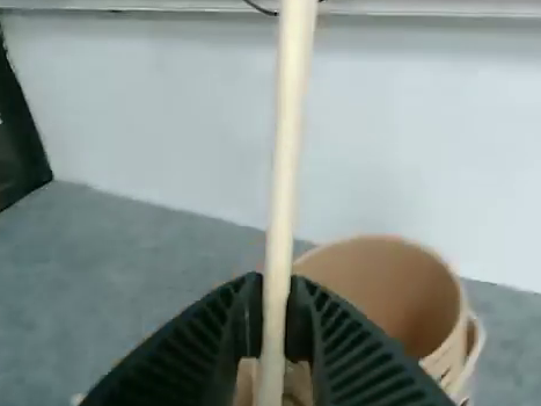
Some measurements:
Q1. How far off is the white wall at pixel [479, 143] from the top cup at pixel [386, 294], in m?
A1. approximately 0.214 m

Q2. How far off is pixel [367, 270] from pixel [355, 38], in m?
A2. approximately 0.239 m

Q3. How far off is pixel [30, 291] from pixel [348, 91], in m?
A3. approximately 0.358 m

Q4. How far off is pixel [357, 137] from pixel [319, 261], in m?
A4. approximately 0.251 m

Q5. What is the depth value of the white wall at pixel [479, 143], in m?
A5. approximately 0.388 m

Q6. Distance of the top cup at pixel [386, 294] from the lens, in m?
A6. approximately 0.225 m

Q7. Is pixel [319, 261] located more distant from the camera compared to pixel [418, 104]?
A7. no

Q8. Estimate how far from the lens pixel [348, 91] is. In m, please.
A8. approximately 0.427 m

